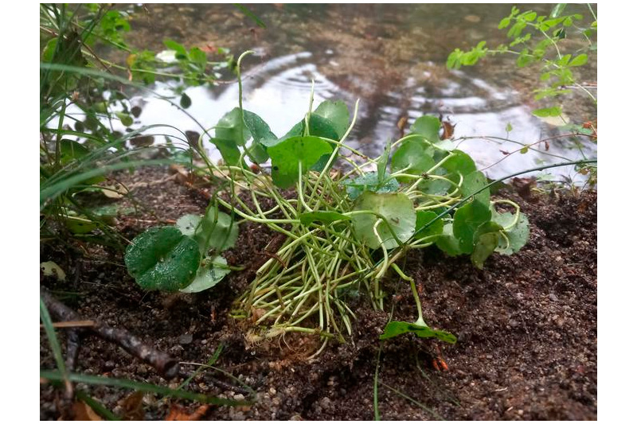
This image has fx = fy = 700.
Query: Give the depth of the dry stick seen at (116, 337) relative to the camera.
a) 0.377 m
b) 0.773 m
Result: a)
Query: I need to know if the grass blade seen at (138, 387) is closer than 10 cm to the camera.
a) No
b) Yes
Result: a)
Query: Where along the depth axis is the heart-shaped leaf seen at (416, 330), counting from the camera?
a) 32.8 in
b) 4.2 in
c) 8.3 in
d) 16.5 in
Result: d)
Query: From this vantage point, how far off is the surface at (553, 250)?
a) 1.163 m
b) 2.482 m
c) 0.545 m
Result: c)
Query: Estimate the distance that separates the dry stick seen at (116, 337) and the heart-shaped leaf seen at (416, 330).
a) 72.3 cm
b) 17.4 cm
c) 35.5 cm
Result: b)
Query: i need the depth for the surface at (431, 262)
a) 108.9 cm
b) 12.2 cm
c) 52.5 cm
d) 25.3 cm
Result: c)
